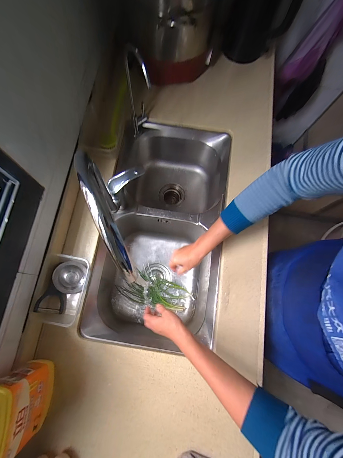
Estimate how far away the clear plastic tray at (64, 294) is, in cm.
48.0
